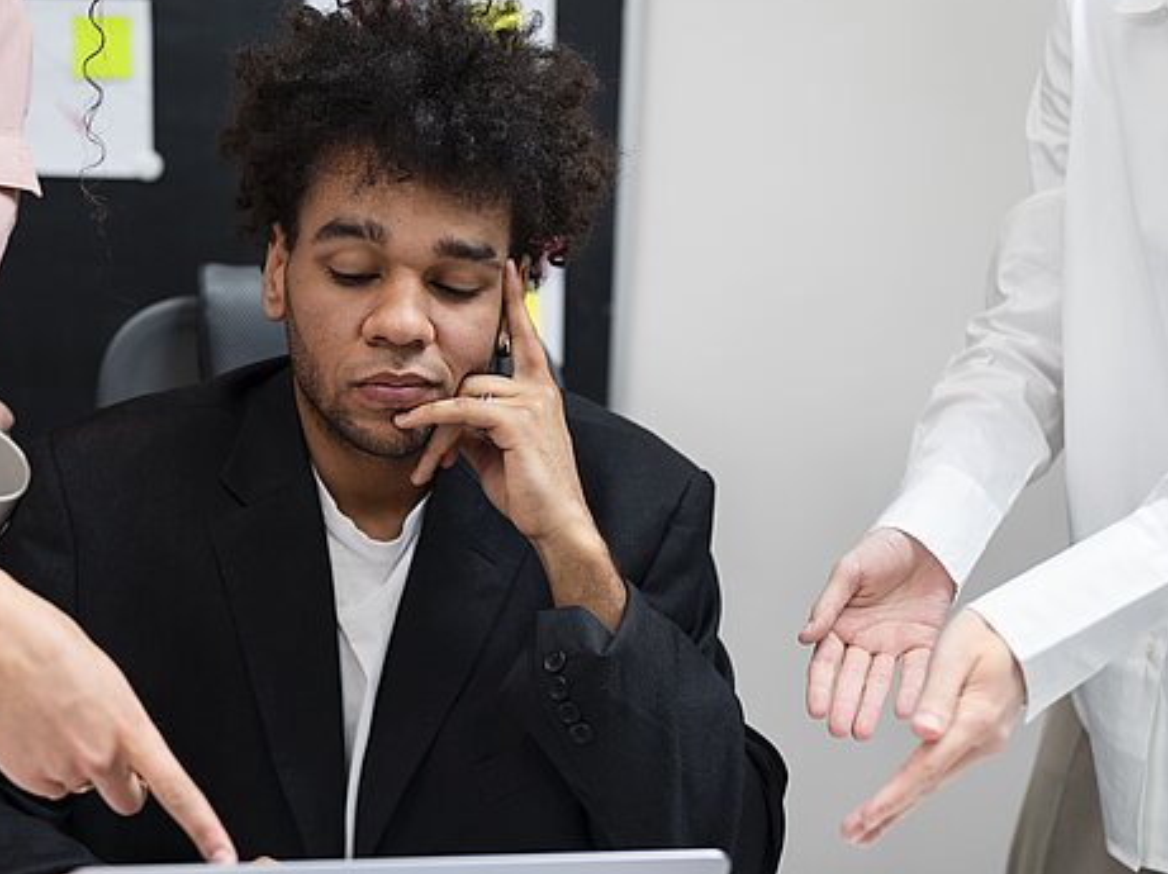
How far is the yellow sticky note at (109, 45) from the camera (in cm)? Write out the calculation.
Edges: (103, 16), (102, 81)
Actual size ≈ 8.6 cm
Apparent size = √((103 − 102)² + (81 − 16)²) = 65 px
Focal length ≈ 1820 px
Depth = focal length × actual size ÷ apparent size = 1820 × 8.6 ÷ 65 = 240.8 cm
